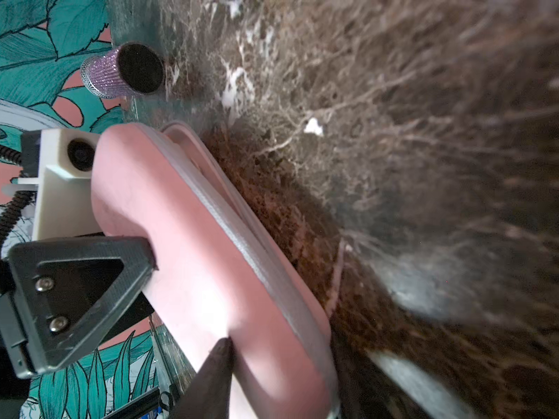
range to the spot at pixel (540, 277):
49 mm
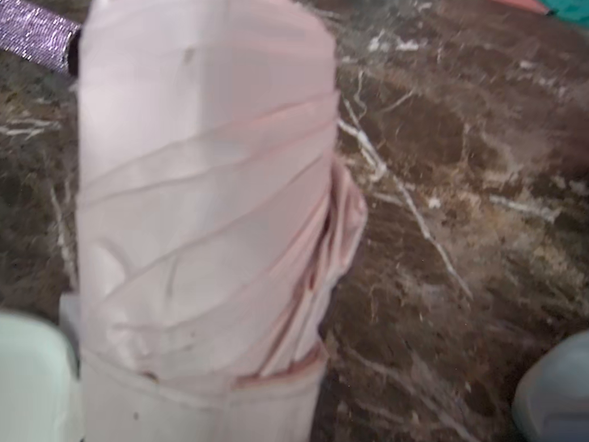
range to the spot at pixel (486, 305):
279 mm
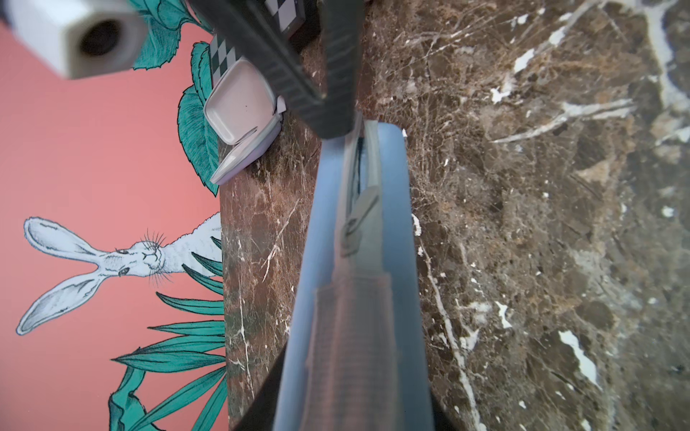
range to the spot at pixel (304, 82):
88 mm
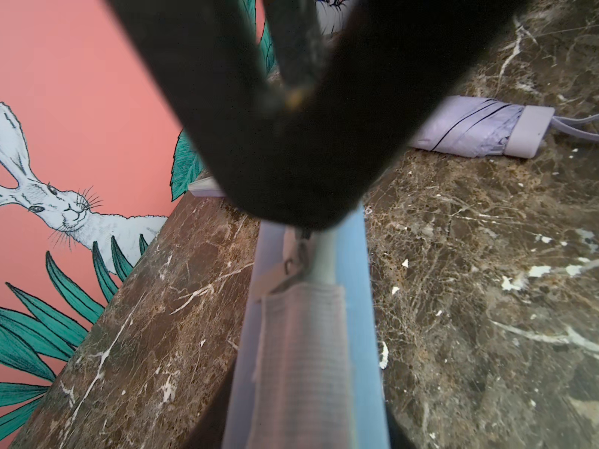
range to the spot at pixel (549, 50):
312 mm
